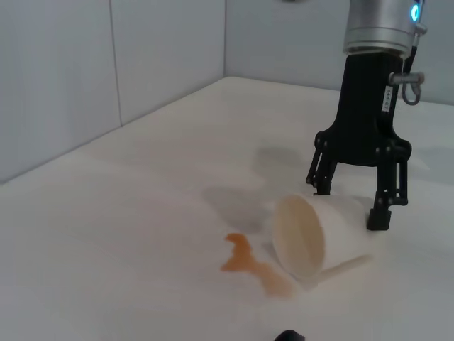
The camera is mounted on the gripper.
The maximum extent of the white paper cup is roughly 8.8 cm.
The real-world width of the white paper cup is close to 6.2 cm.
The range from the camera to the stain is 39.2 cm.
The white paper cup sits 35.5 cm from the camera.
